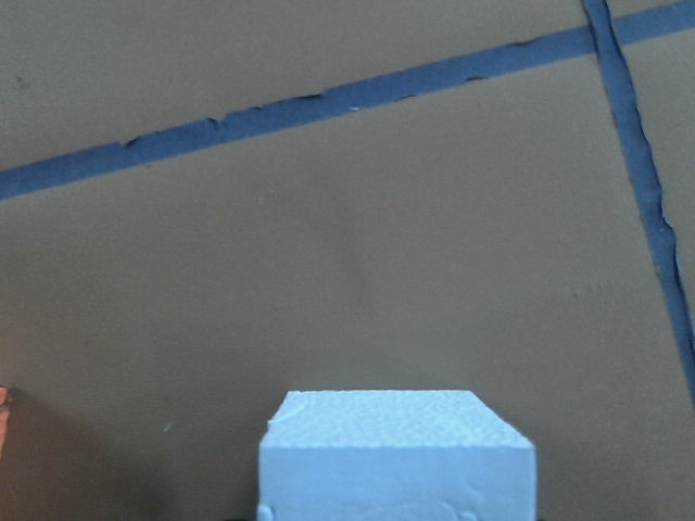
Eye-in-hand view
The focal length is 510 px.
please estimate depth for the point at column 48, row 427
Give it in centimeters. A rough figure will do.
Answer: 17 centimetres.
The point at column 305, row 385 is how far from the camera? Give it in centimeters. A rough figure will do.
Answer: 17 centimetres.
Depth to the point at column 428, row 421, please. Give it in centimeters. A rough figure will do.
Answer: 13 centimetres.
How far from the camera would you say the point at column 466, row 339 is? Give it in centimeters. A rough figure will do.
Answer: 17 centimetres.
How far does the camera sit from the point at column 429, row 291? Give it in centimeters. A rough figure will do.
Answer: 17 centimetres.
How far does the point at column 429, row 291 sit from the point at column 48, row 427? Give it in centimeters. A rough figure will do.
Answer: 13 centimetres.
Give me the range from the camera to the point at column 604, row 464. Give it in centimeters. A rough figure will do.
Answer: 17 centimetres.
